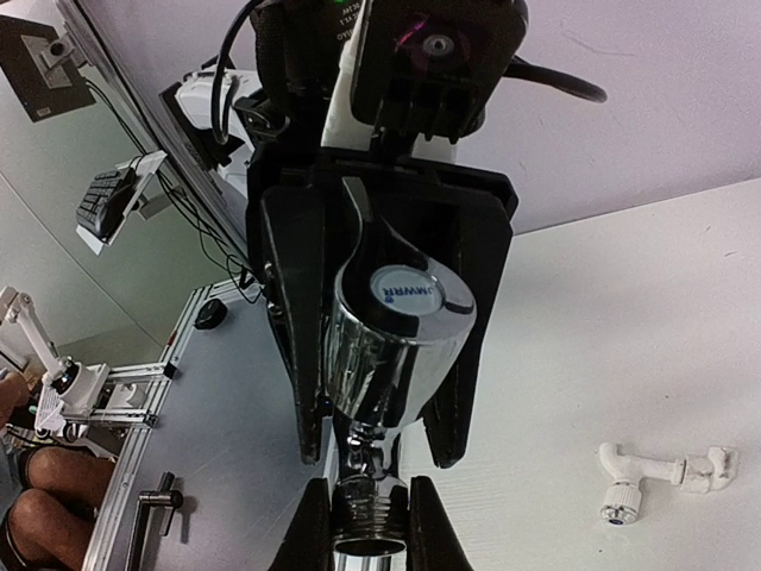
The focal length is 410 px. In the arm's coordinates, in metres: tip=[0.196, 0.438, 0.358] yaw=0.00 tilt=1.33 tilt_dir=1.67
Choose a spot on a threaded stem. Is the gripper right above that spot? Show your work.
Threaded stem: pixel (363, 518)
Going straight down, the gripper lands at: (380, 491)
Offset right in the picture ≈ 0.000 m
Offset up in the picture ≈ -0.010 m
Picture right, in the arm's axes = (cos(yaw), sin(yaw)) = (cos(0.00), sin(0.00)) = (1.000, 0.000)
Picture up, in the arm's axes = (-sin(yaw), cos(yaw)) = (0.000, 1.000)
Move = offset right × picture right + offset up × picture up = 0.000 × (1.000, 0.000) + (-0.010) × (0.000, 1.000) = (0.000, -0.010) m
Target = tip + move = (0.196, 0.438) + (0.000, -0.010) = (0.196, 0.428) m
Distance to move = √(0.000² + (-0.010)²) = 0.010 m
Lined up (within 0.02 m)? 0.010 < 0.02, so yes
